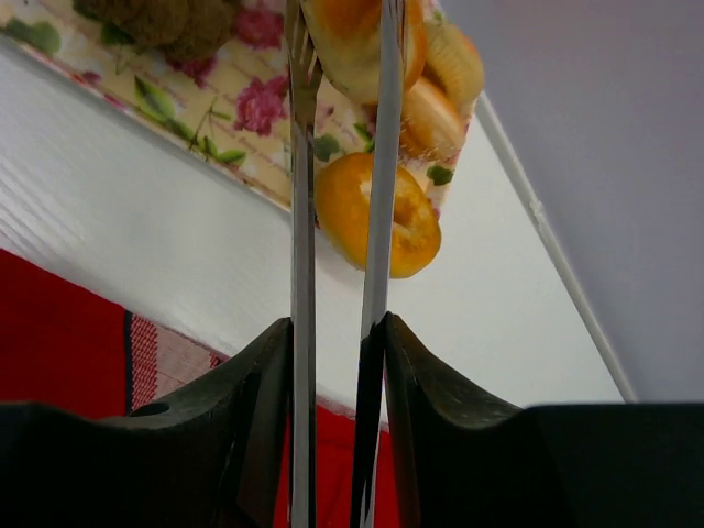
Q: Is pixel [113, 299] or the bread at [343, 44] the nearer one?
A: The bread at [343, 44]
Q: Compute the depth of pixel [24, 90] in camera coordinates.
A: 19.8cm
Q: farther from camera: pixel [156, 389] than pixel [633, 421]? True or false?
A: True
